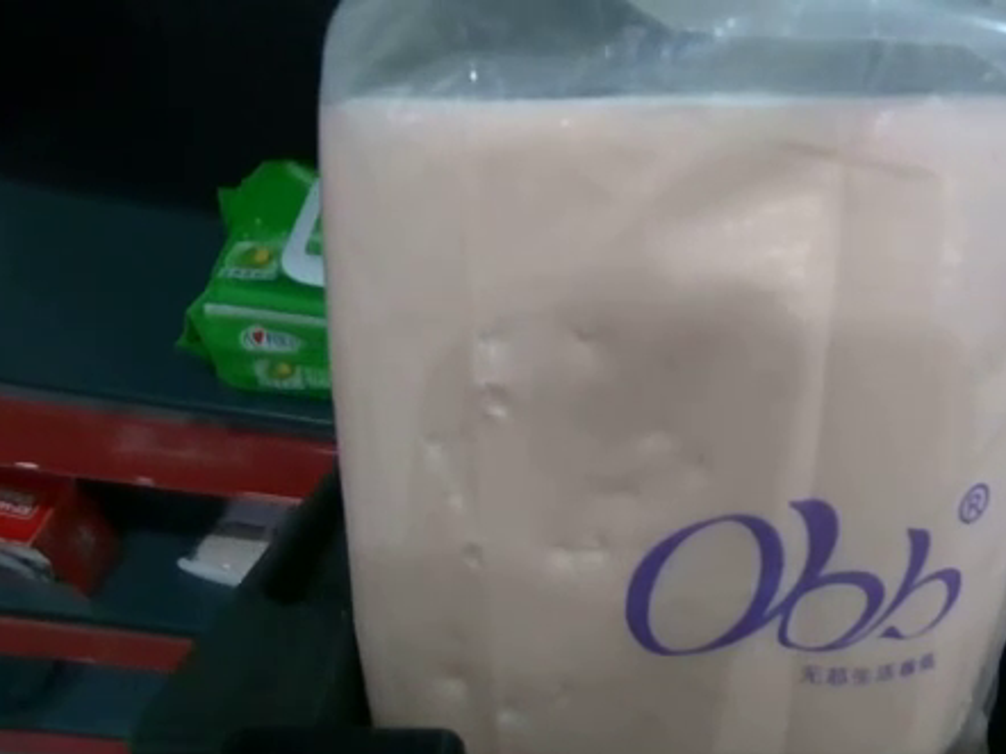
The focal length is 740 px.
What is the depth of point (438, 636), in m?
0.071
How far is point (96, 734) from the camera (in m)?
0.968
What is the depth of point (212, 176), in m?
0.451
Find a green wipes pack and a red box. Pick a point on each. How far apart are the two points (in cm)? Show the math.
Green wipes pack: pixel (258, 310), depth ≈ 33.6 cm
Red box: pixel (17, 511), depth ≈ 62.4 cm
Difference across the image ≈ 36.2 cm
Depth difference = 62.4 - 33.6 = 28.8 cm
Distance = √(difference across the image² + depth difference²) = √(36.2² + 28.8²) = 46.3 cm
